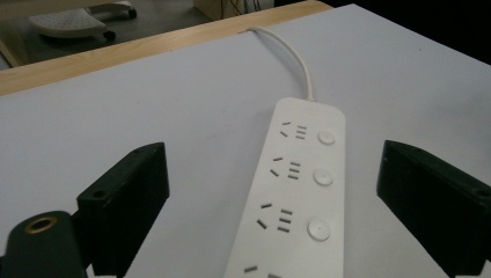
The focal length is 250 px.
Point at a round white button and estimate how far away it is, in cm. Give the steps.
Pixel: (320, 229)
Edge pixels: (308, 229), (329, 229)
Size in the image = 329 − 308 = 21 px
Real size ≈ 1.4 cm
Depth = focal length × real size ÷ size in the image = 250 × 1.4 ÷ 21 = 16.7 cm
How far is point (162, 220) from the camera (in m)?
0.19
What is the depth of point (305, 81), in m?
0.32
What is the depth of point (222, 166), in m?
0.23
